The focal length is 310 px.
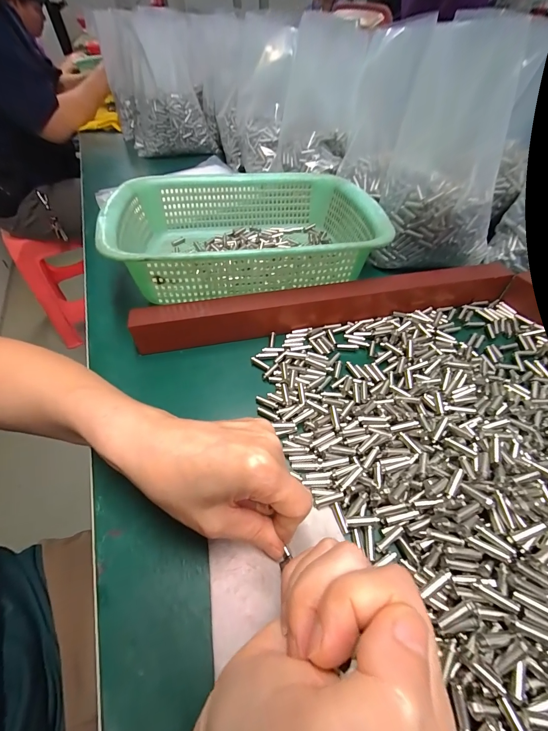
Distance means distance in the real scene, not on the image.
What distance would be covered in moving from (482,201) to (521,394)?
218 mm

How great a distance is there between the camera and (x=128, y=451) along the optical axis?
170 millimetres

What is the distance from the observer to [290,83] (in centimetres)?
49.2

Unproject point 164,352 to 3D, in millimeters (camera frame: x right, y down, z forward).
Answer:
(-109, -13, 310)

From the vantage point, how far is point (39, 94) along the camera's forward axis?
0.754 meters

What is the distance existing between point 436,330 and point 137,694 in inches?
13.88

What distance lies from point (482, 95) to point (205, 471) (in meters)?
0.432

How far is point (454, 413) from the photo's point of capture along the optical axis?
23.9 centimetres

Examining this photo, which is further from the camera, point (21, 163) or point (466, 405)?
point (21, 163)

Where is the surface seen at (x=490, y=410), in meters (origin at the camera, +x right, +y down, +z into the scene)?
(0.167, 0.035, 0.239)

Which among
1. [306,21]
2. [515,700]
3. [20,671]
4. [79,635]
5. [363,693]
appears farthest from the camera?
[306,21]

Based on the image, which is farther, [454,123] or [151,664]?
[454,123]

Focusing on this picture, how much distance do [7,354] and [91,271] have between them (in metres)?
0.186

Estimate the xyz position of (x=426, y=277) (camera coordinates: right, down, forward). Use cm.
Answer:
(16.4, -9.5, 33.6)

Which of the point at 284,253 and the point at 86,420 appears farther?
the point at 284,253

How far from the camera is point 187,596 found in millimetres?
179

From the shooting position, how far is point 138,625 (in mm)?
171

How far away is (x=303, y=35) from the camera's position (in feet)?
1.388

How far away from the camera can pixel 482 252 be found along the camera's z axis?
0.385 m

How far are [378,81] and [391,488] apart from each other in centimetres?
44.6

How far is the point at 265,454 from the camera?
0.533ft

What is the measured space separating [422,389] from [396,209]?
221 millimetres

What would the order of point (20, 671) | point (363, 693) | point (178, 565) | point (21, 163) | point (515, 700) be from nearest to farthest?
point (363, 693) < point (515, 700) < point (178, 565) < point (20, 671) < point (21, 163)
